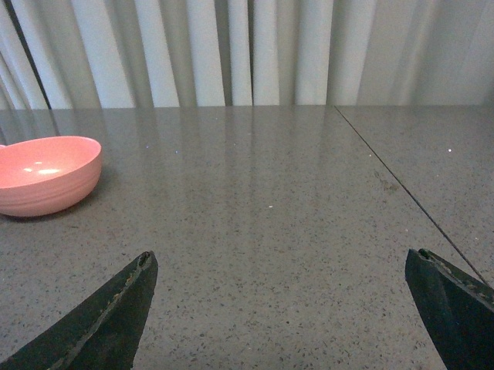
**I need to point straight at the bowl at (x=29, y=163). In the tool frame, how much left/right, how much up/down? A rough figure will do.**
You'd move 28 cm to the left and 9 cm down.

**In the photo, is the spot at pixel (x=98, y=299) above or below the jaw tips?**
The spot at pixel (x=98, y=299) appears below the jaw tips in the photo.

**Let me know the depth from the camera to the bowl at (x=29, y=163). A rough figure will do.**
It's about 38 cm away.

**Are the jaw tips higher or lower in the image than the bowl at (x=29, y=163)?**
The jaw tips are lower in the image.

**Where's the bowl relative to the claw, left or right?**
Left, no doubt.

